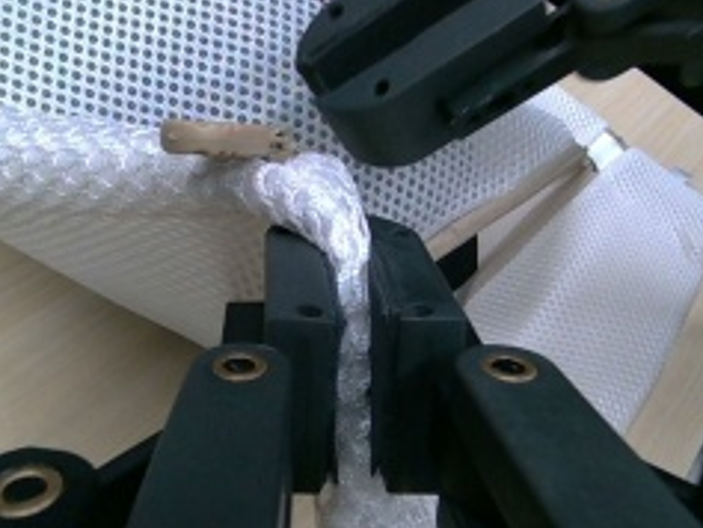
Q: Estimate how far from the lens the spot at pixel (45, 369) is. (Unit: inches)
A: 7.8 inches
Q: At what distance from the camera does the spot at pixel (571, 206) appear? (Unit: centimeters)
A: 32.2 centimeters
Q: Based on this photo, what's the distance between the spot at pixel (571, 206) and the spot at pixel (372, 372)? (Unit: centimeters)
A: 25.7 centimeters
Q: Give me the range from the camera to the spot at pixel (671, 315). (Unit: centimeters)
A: 29.9 centimeters
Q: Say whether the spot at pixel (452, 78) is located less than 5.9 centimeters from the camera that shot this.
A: no
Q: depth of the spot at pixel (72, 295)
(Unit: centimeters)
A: 21.5 centimeters
